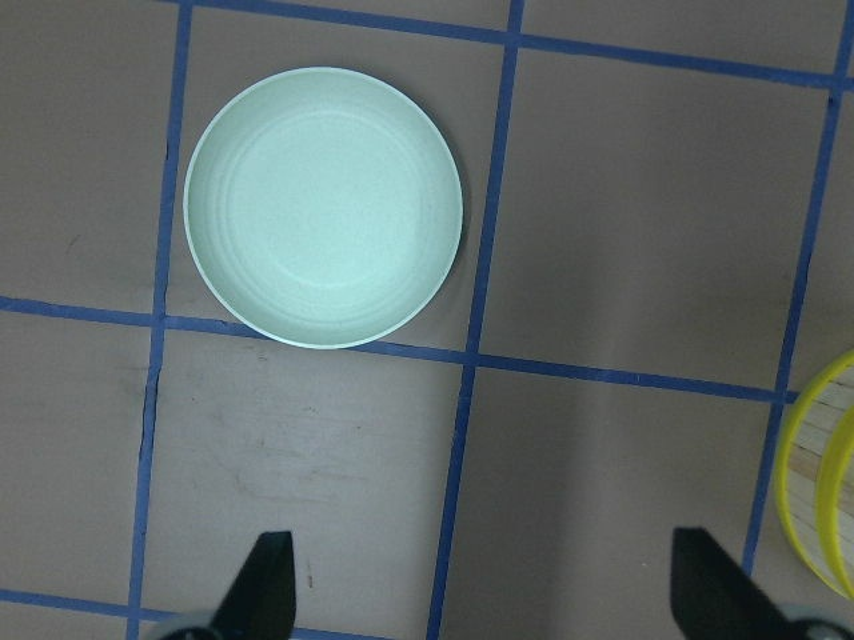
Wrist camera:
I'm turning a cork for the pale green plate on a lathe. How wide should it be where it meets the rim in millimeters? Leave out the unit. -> 191
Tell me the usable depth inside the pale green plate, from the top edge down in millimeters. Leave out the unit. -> 22
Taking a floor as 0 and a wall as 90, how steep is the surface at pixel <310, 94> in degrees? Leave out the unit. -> 45
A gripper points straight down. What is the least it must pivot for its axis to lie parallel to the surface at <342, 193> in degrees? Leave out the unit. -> 90
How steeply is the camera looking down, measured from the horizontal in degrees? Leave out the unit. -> 84
